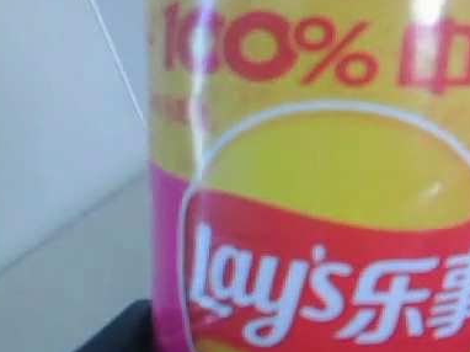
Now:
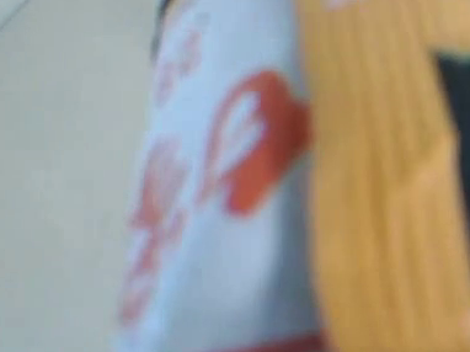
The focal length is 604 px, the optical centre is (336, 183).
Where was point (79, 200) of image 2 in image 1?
out of view
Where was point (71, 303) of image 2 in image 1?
out of view
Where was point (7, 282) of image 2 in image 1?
out of view
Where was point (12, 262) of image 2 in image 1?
out of view
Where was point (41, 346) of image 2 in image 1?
out of view
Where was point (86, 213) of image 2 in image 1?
out of view
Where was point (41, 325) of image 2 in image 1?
out of view
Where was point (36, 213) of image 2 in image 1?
out of view
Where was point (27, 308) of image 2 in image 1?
out of view
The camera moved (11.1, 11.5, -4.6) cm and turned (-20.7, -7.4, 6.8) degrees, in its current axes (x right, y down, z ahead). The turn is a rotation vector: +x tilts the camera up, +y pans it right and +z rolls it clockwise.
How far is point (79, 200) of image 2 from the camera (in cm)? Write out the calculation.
Match in image 1: out of view, so can't triangulate
Estimated depth ≈ 61.3 cm
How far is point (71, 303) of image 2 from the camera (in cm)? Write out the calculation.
Match in image 1: out of view, so can't triangulate
Estimated depth ≈ 54.1 cm
